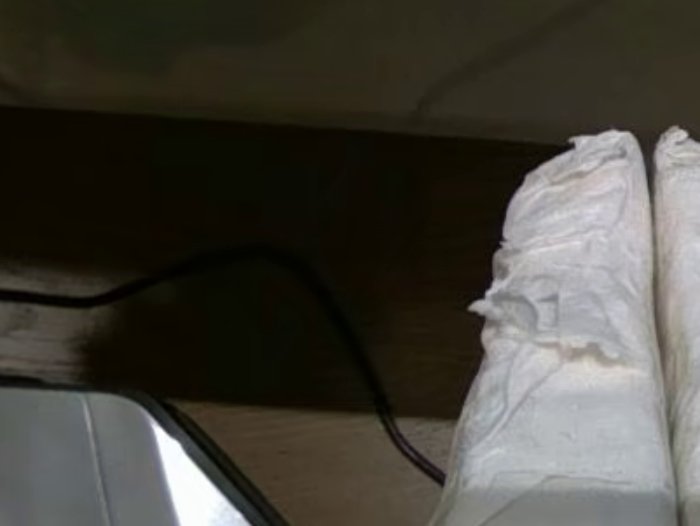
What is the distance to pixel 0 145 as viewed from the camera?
3.079 ft

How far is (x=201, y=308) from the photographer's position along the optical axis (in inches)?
34.86

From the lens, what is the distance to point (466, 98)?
1.250ft

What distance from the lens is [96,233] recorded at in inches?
35.89

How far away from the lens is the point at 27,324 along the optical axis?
90.5 cm

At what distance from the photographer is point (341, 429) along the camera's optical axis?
2.780 ft

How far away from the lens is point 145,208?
911 millimetres

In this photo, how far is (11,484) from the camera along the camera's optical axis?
617 mm

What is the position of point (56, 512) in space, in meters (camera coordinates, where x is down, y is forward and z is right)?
(0.128, 0.611, -0.147)

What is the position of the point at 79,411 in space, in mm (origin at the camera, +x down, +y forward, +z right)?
(77, 620, -138)

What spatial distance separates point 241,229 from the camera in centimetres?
89.5

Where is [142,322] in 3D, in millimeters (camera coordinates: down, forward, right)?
(45, 890, -153)

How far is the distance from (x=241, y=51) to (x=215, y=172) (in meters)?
0.549

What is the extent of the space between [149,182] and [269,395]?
0.196 meters
